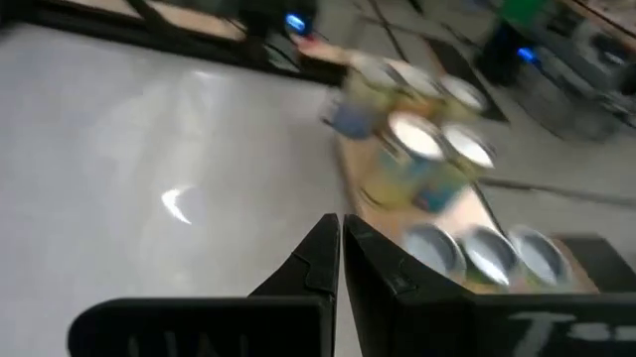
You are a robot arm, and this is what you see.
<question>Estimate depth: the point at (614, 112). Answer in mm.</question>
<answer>3002 mm.</answer>
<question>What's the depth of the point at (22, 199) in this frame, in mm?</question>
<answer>323 mm.</answer>
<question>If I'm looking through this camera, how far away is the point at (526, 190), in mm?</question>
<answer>2081 mm.</answer>
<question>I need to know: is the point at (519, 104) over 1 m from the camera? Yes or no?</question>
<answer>Yes.</answer>
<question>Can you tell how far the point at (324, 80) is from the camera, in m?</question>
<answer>0.643 m.</answer>
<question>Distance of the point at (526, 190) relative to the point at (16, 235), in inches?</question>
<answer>94.9 in.</answer>
